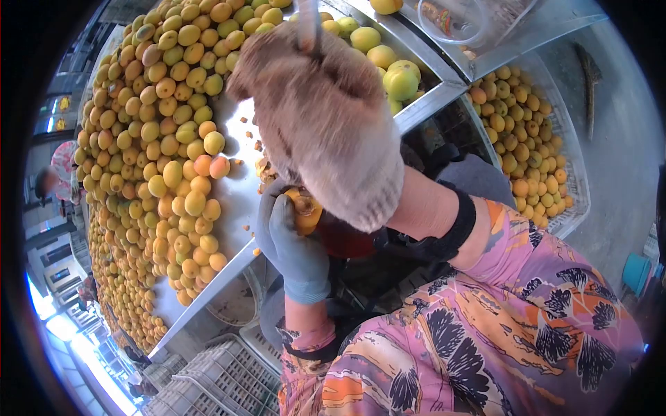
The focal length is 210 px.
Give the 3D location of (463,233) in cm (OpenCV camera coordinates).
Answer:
(8.8, 1.4, 14.6)

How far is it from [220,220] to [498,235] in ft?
1.444

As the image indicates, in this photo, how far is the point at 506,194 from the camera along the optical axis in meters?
0.207

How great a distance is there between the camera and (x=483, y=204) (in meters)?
0.161

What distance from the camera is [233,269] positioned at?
12.59 inches

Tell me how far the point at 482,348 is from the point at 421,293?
0.411 ft

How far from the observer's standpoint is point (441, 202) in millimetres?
137

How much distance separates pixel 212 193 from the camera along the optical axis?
1.180ft

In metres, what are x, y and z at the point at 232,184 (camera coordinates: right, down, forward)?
(-0.209, -0.054, 0.345)

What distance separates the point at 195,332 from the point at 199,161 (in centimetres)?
160.0

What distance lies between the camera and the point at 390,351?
0.624 ft

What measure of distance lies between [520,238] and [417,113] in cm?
18.2

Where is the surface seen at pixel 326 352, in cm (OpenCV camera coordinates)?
(-3.1, 19.7, 25.8)

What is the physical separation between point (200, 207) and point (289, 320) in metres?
0.251

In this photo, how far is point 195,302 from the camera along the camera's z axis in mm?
376

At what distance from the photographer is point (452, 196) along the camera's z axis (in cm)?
14.2

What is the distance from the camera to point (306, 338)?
0.233 metres
